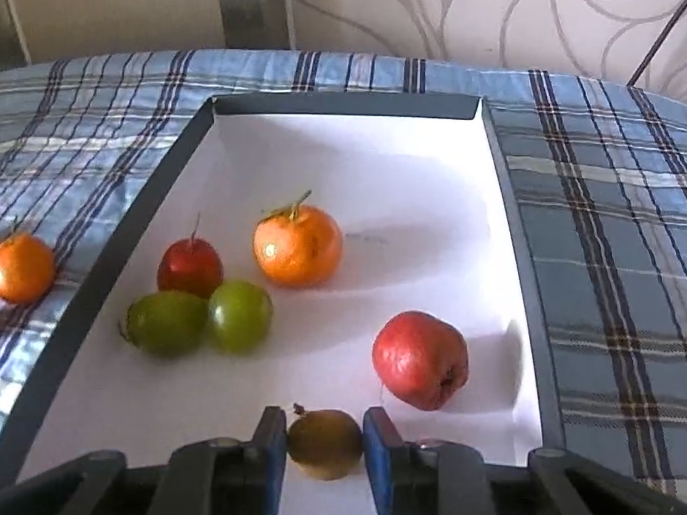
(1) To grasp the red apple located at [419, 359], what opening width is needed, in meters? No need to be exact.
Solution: Approximately 0.04 meters
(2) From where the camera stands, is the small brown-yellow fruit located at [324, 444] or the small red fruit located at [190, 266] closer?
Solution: The small brown-yellow fruit
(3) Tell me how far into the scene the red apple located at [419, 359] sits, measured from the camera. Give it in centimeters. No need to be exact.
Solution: Approximately 18 centimeters
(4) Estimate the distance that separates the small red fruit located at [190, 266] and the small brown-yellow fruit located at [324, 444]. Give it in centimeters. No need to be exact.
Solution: Approximately 12 centimeters
